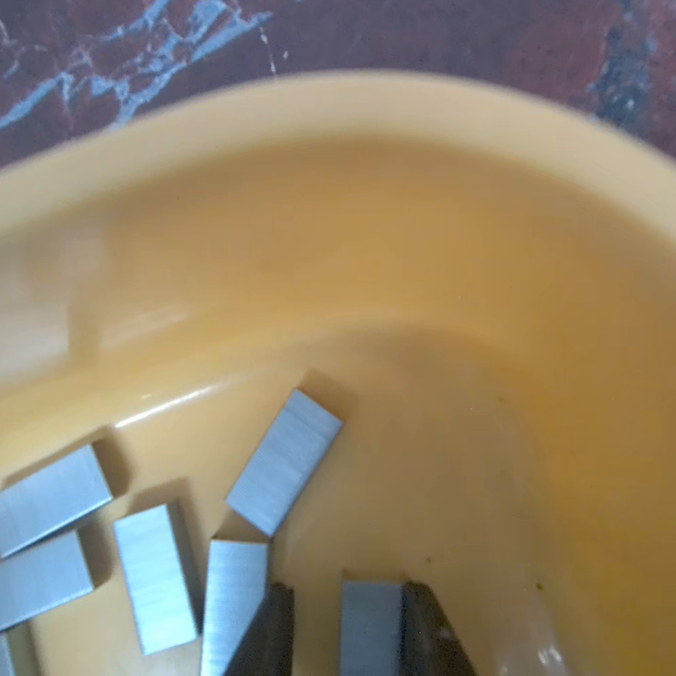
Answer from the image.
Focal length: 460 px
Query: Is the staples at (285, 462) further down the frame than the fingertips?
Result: no
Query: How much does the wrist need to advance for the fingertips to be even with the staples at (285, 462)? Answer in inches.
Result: 0.5 inches
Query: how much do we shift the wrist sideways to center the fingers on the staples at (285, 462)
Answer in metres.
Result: 0.011 metres left
